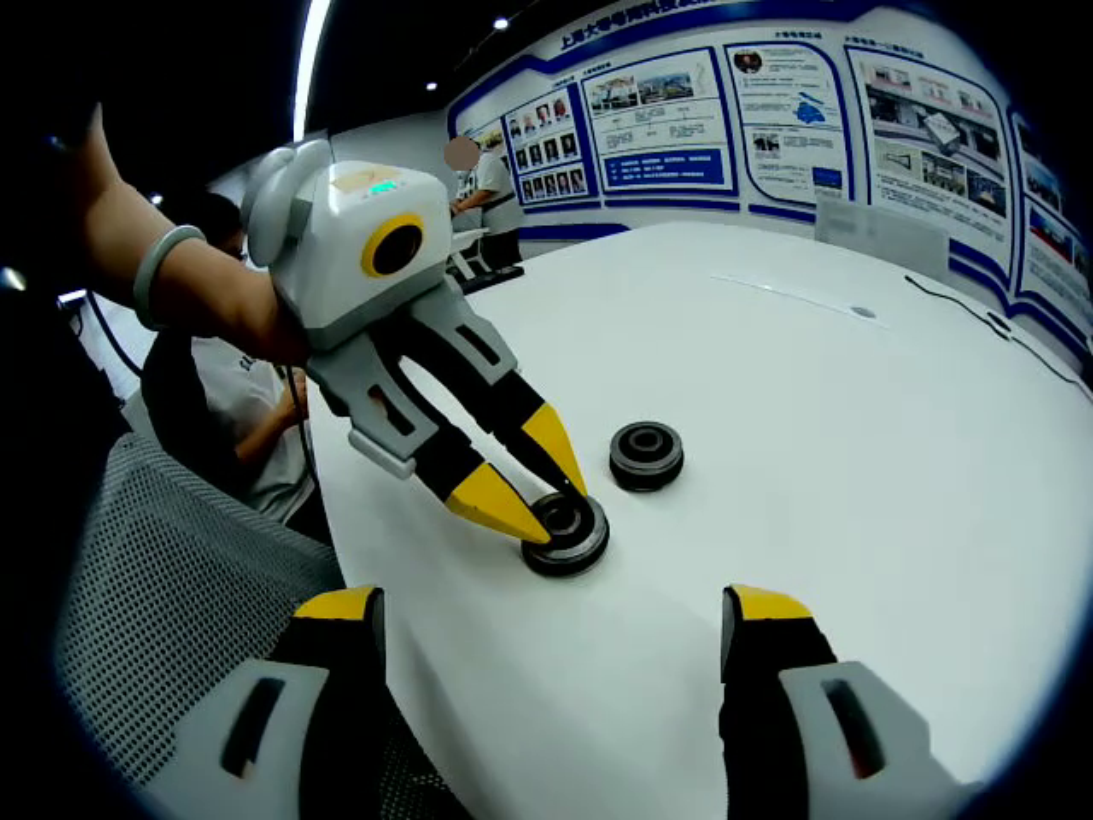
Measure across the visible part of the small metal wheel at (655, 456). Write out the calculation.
True size ≈ 4.0 cm
Edges: (610, 456), (682, 456)
Size in pixels = 682 - 610 = 72 px
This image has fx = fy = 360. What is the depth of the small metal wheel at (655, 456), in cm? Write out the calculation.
Distance = focal length · true size / size in pixels = 360 · 4.0 / 72 = 20.0 cm
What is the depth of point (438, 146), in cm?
332.8
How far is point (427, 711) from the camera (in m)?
0.112
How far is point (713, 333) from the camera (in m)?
0.334
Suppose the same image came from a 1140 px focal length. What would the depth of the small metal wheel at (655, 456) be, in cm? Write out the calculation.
Distance = focal length · true size / size in pixels = 1140 · 4.0 / 72 = 63.3 cm
